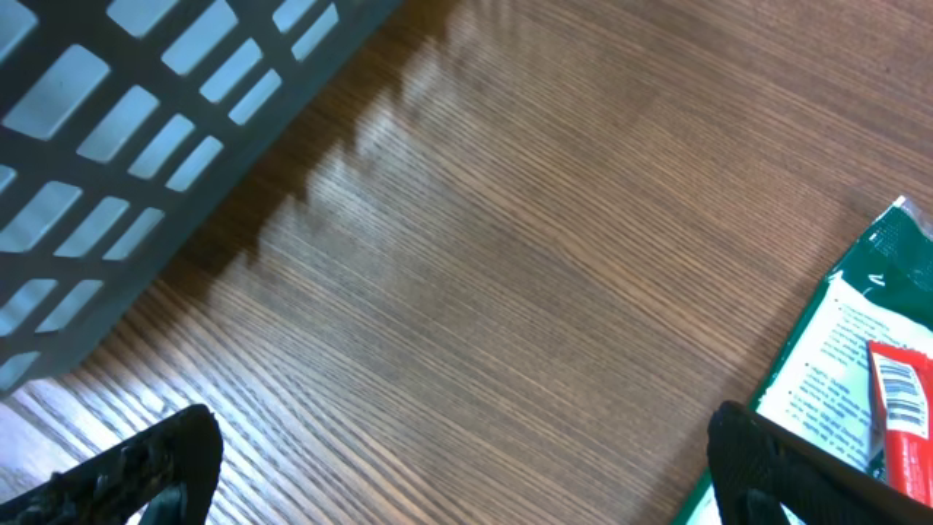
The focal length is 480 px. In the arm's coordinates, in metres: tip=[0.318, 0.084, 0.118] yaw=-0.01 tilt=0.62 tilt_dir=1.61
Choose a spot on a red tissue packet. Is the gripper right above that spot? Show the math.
Red tissue packet: pixel (901, 366)
Where the gripper would land: (475, 377)
Error right in the image ≈ 0.181 m
Error up in the image ≈ 0.008 m
Image right, in the arm's axes = (cos(yaw), sin(yaw)) = (cos(-0.01), sin(-0.01)) = (1.000, -0.010)
Image up, in the arm's axes = (-sin(yaw), cos(yaw)) = (0.010, 1.000)
Move = error right * image right + error up * image up = 0.181 * (1.000, -0.010) + 0.008 * (0.010, 1.000) = (0.181, 0.006) m
New position = tip + move = (0.318, 0.084) + (0.181, 0.006) = (0.499, 0.090) m
Length of the move = sqrt(0.181^2 + 0.006^2) = 0.181 m
Lined up (within 0.02 m)? 0.181 >= 0.02, so no
